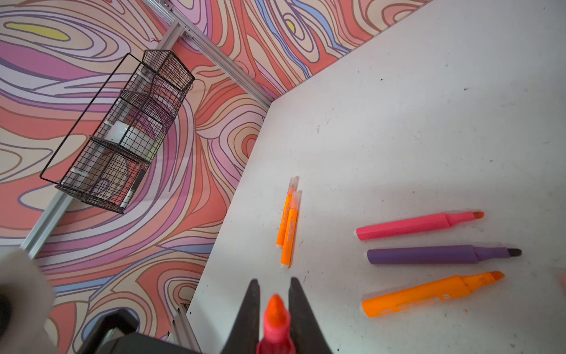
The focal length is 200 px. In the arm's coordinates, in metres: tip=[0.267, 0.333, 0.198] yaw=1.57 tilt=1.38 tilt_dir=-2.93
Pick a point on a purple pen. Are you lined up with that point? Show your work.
Purple pen: pixel (444, 254)
Where the gripper would land if lowered straight down: (421, 339)
Gap right in the picture ≈ 0.052 m
Gap up in the picture ≈ 0.051 m
Picture right, in the arm's axes = (cos(yaw), sin(yaw)) = (cos(1.57), sin(1.57)) = (0.001, 1.000)
Picture up, in the arm's axes = (-sin(yaw), cos(yaw)) = (-1.000, 0.001)
Move = gap right × picture right + gap up × picture up = 0.052 × (0.001, 1.000) + 0.051 × (-1.000, 0.001) = (-0.051, 0.052) m
Target = tip + move = (0.267, 0.333) + (-0.051, 0.052) = (0.216, 0.385) m
Length of the move = √((-0.051)² + 0.052²) = 0.073 m
Lined up (within 0.02 m)? 0.073 ≥ 0.02, so no
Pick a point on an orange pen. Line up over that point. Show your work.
Orange pen: pixel (429, 294)
Where the gripper would land if lowered straight down: (421, 339)
Gap right in the picture ≈ 0.026 m
Gap up in the picture ≈ 0.026 m
Picture right, in the arm's axes = (cos(yaw), sin(yaw)) = (cos(1.57), sin(1.57)) = (0.001, 1.000)
Picture up, in the arm's axes = (-sin(yaw), cos(yaw)) = (-1.000, 0.001)
Move = gap right × picture right + gap up × picture up = 0.026 × (0.001, 1.000) + 0.026 × (-1.000, 0.001) = (-0.026, 0.026) m
Target = tip + move = (0.267, 0.333) + (-0.026, 0.026) = (0.241, 0.359) m
Length of the move = √((-0.026)² + 0.026²) = 0.037 m
Lined up before the move (within 0.02 m)? 0.037 ≥ 0.02, so no
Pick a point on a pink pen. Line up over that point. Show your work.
Pink pen: pixel (276, 319)
Where the gripper would land if lowered straight down: (421, 339)
Gap right in the picture ≈ 0.011 m (as if seen from straight overhead; perspective puts the point's pixel left of the landing spot)
Gap up in the picture ≈ -0.014 m (as if seen from straight overhead; perspective puts the point's pixel above the landing spot)
Picture right, in the arm's axes = (cos(yaw), sin(yaw)) = (cos(1.57), sin(1.57)) = (0.001, 1.000)
Picture up, in the arm's axes = (-sin(yaw), cos(yaw)) = (-1.000, 0.001)
Move = gap right × picture right + gap up × picture up = 0.011 × (0.001, 1.000) + (-0.014) × (-1.000, 0.001) = (0.014, 0.011) m
Target = tip + move = (0.267, 0.333) + (0.014, 0.011) = (0.281, 0.344) m
Length of the move = √(0.014² + 0.011²) = 0.018 m
Lined up before the move (within 0.02 m)? 0.018 < 0.02, so yes
